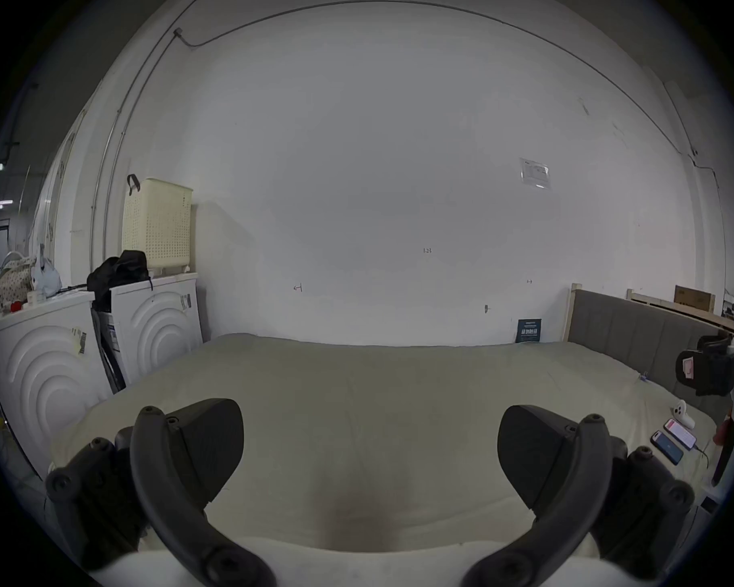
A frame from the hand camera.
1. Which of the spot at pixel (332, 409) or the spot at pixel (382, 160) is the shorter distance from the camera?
I'd say the spot at pixel (332, 409).
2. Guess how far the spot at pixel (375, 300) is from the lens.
109.7 cm or so.
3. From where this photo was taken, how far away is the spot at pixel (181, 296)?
Depth: 89.7 cm.
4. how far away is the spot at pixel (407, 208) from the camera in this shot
It's 102.7 cm away.
